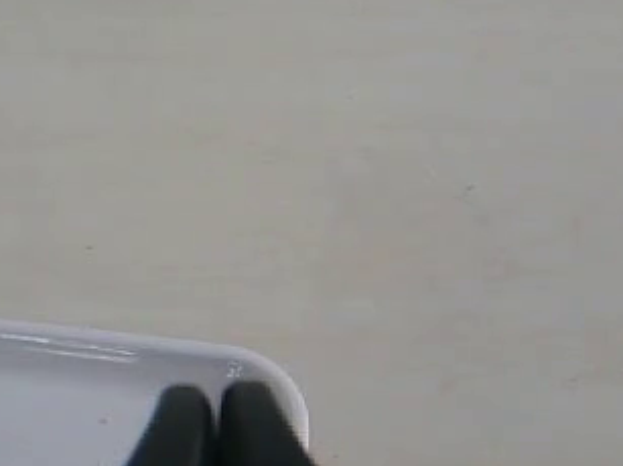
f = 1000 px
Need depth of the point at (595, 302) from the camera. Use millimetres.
About 409 mm.
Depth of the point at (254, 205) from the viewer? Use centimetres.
Somewhere near 43.3 cm.
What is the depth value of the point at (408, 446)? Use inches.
Roughly 13.4 in.
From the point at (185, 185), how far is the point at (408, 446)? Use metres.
Roughly 0.160 m.
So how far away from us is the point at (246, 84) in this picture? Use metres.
Maybe 0.512 m.
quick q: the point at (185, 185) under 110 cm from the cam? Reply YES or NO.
YES
